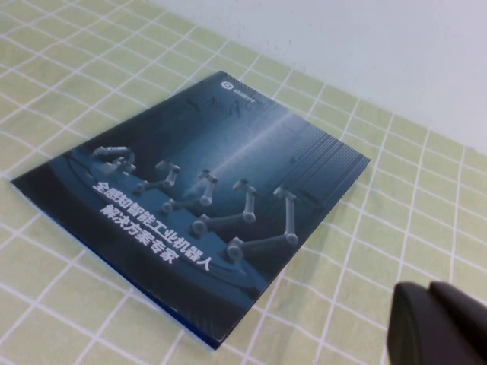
width of the book in scene (centimetres): 20.7
